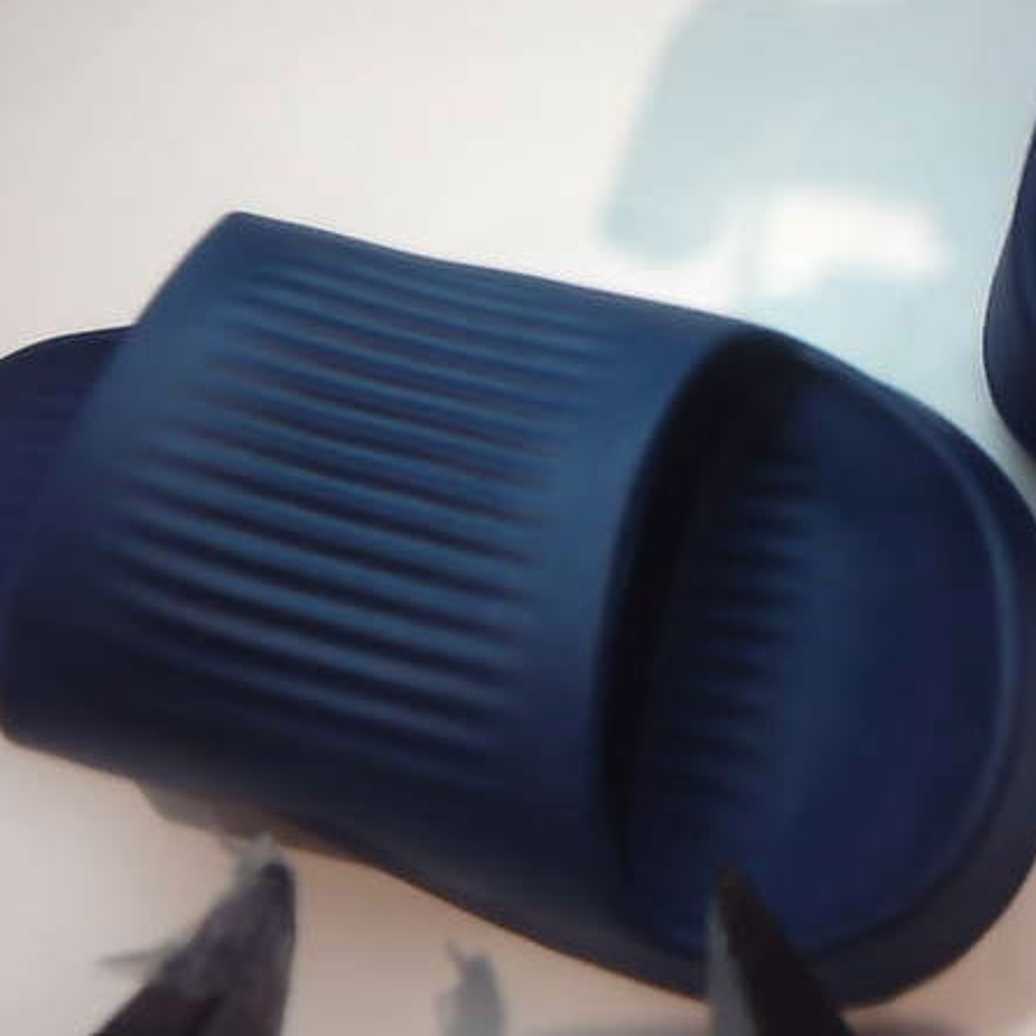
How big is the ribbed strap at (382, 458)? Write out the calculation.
Actual size ≈ 9.0 cm
Edges: (289, 810), (434, 262)
Apparent size = sqrt((434 - 289)^2 + (810 - 262)^2) = 567 px
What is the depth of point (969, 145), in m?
0.217
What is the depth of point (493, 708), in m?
0.140
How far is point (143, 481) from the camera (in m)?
0.162
